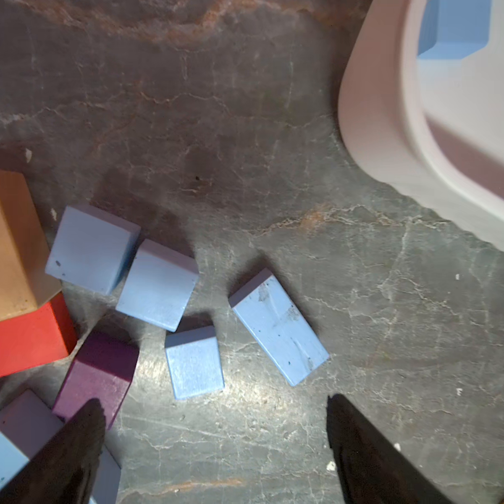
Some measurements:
In the camera view, does sliding the purple block near column 103, row 366 away from the blue cube near column 262, row 305 mean moving it right or left? Answer: left
To widen the gap between the purple block near column 103, row 366 and the blue cube near column 262, row 305 by moving only the purple block near column 103, row 366, should it be shoved left or right in the image? Answer: left
